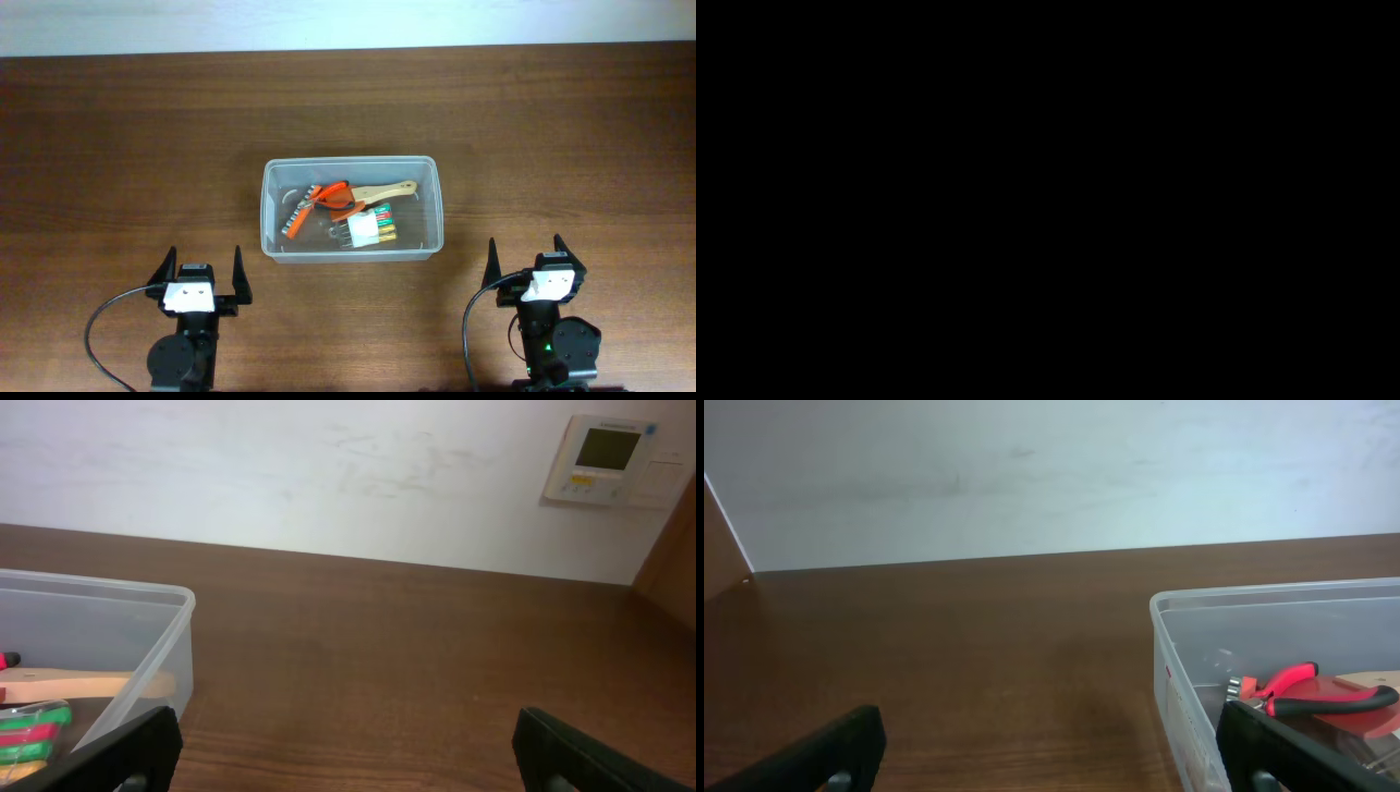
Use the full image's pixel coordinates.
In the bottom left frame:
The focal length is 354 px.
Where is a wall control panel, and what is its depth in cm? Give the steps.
Pixel: (609, 460)
Endpoints: (558, 455), (645, 465)
Span in pixels = √((645 - 558)² + (465 - 455)²) = 88 px
Actual span ≈ 14.1 cm
Depth = focal length · actual span / span in pixels = 354 · 14.1 / 88 = 56.7 cm
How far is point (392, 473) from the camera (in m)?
0.562
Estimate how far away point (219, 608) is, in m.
0.449
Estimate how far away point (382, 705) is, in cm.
33.5
